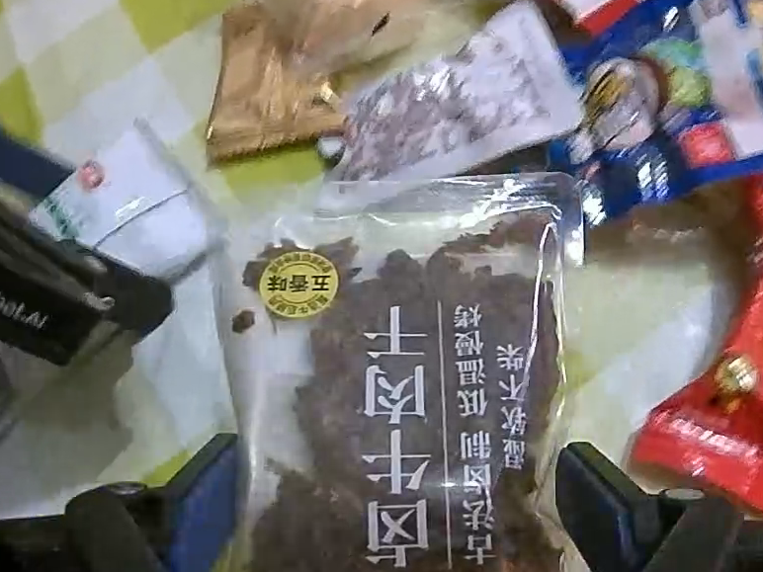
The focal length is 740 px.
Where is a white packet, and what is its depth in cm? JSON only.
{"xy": [450, 115], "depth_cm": 21.3}
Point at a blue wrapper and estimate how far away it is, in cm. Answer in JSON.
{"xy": [680, 102], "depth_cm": 18.3}
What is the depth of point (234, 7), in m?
0.283
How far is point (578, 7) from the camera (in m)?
0.223
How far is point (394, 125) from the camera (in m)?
0.220
